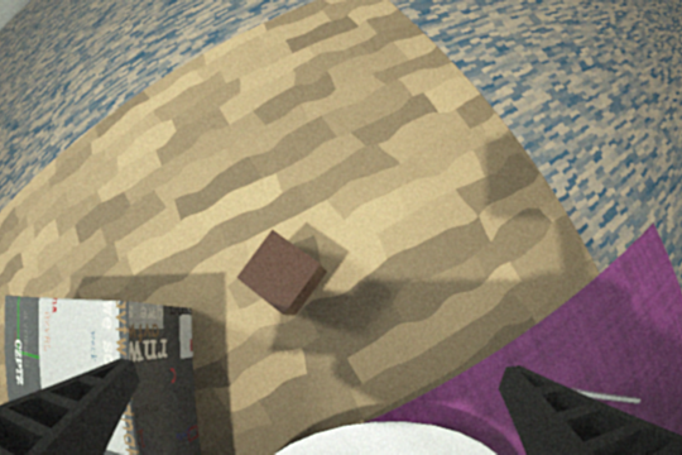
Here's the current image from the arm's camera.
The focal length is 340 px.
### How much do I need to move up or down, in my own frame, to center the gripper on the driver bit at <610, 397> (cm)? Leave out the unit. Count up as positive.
-6.3

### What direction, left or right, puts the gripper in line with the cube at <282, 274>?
left

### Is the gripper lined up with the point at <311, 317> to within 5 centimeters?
Yes

